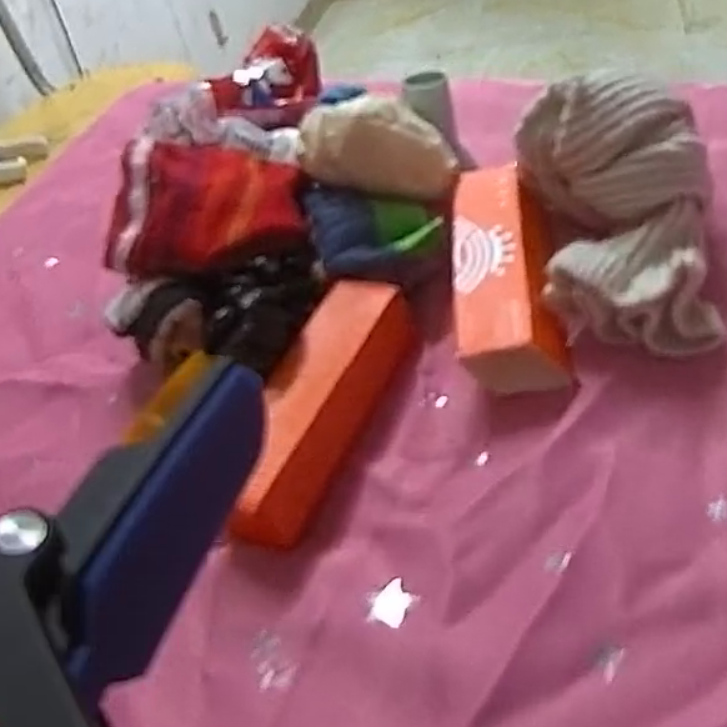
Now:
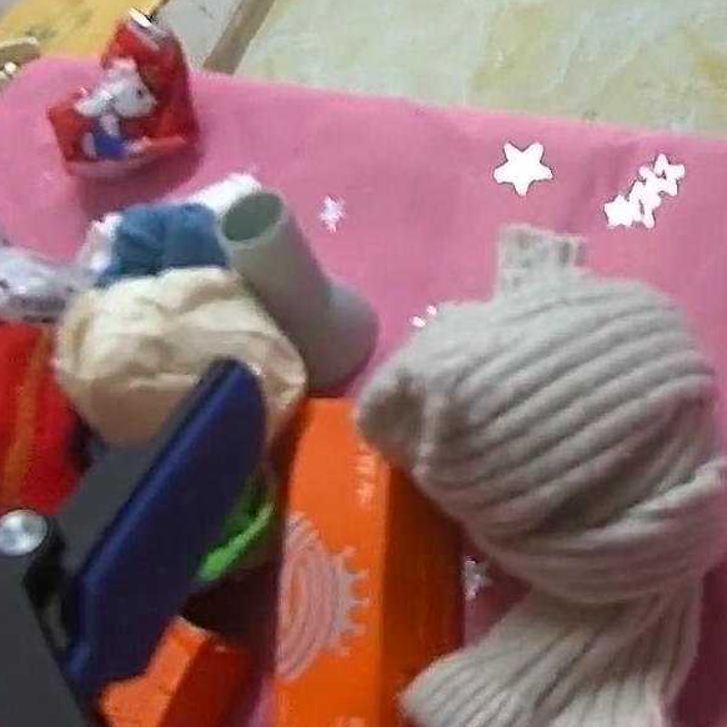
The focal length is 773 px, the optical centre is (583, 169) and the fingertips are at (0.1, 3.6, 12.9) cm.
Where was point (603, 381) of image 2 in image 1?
[636, 97]
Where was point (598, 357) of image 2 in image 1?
[634, 89]
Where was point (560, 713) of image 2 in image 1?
[641, 270]
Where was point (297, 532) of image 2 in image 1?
[462, 227]
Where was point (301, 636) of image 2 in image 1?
[471, 270]
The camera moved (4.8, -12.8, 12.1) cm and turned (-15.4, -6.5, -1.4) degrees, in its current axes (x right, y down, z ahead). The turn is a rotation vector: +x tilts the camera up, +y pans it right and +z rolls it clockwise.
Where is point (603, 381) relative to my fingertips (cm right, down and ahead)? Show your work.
Match in image 1: (636, 97)
Lens distortion: small
Without the rotation = (636, 97) rotated by (15.4, 6.5, 1.4) degrees = (737, -124)
Disparity in y = -124 - 381 = -505 px
Pixels from centre = -124 - 169 = -293 px
Depth = (focal length * move down - pixels from centre * move ahead) / disparity = (773 * (-12.8) - (-293) * 12.1) / (-505) = (-9894.4 - (-3545.3)) / (-505) = -6349.1 / (-505) = 12.6 cm
Right of the camera = (x - centre x) * depth / focal length = (603 - 583) * 12.6 / 773 = 0.3 cm
Down from the camera = (y - centre y) * depth / focal length = (381 - 169) * 12.6 / 773 = 3.5 cm
From the fingertips = (right, down, depth) - fingertips = (0.3, 3.5, 12.6) - (0.1, 3.6, 12.9) = (0.2, -0.1, -0.3) cm
Would closing now pinch that exact spot? yes
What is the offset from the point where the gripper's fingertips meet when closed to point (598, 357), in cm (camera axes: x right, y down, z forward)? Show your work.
Match in image 1: (634, 89)
Lens distortion: small
Without the rotation = (634, 89) rotated by (15.4, 6.5, 1.4) degrees = (735, -133)
Disparity in y = -133 - 357 = -490 px
Pixels from centre = -133 - 169 = -302 px
Depth = (focal length * move down - pixels from centre * move ahead) / disparity = (773 * (-12.8) - (-302) * 12.1) / (-490) = (-9894.4 - (-3654.2)) / (-490) = -6240.2 / (-490) = 12.7 cm
Right of the camera = (x - centre x) * depth / focal length = (598 - 583) * 12.7 / 773 = 0.2 cm
Down from the camera = (y - centre y) * depth / focal length = (357 - 169) * 12.7 / 773 = 3.1 cm
From the fingertips = (right, down, depth) - fingertips = (0.2, 3.1, 12.7) - (0.1, 3.6, 12.9) = (0.1, -0.5, -0.2) cm
Would closing now pinch that exact spot? yes
